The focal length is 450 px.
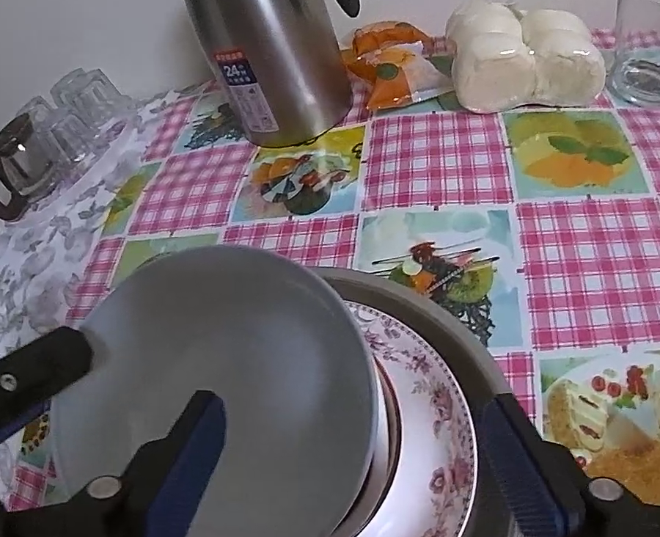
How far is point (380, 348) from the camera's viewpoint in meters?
0.242

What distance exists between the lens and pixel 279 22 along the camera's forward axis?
13.69 inches

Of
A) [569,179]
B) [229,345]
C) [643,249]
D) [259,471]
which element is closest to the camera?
[259,471]

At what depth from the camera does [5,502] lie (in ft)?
0.945

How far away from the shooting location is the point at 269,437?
134 mm

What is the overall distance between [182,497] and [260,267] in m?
0.086

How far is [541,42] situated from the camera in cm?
33.1

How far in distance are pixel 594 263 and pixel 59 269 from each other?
52.0cm

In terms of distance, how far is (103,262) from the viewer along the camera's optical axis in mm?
423

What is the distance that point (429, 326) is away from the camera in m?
0.227

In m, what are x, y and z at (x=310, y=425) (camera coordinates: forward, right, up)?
(0.131, -0.006, -0.047)

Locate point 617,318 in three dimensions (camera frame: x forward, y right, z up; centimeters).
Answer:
(24.6, 18.4, -3.2)

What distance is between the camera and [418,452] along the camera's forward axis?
21.1 cm

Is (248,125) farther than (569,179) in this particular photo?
Yes

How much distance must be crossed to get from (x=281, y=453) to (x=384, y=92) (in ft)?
1.180

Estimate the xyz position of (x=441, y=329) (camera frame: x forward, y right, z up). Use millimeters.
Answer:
(223, 57, -31)

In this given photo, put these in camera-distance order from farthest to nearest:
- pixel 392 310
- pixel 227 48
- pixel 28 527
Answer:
pixel 227 48
pixel 392 310
pixel 28 527

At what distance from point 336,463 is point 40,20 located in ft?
2.523

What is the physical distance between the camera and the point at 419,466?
0.207 meters

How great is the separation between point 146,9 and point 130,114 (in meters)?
0.158

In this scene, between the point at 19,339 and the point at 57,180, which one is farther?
the point at 57,180

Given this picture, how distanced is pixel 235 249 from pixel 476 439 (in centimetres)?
13.4
